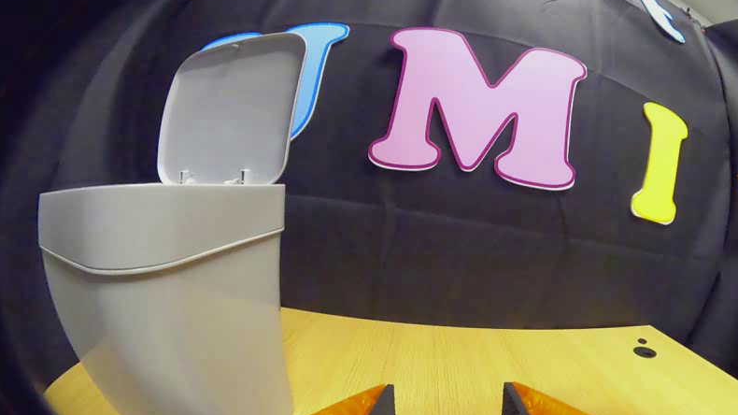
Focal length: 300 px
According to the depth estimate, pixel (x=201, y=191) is 163 millimeters from the camera.
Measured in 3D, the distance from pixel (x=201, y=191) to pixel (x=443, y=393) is 395 millimeters.
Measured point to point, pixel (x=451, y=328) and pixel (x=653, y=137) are 636 millimeters apart.
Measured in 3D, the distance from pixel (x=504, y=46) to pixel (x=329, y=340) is 680 millimeters.
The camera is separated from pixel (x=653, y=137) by 394 millimeters.
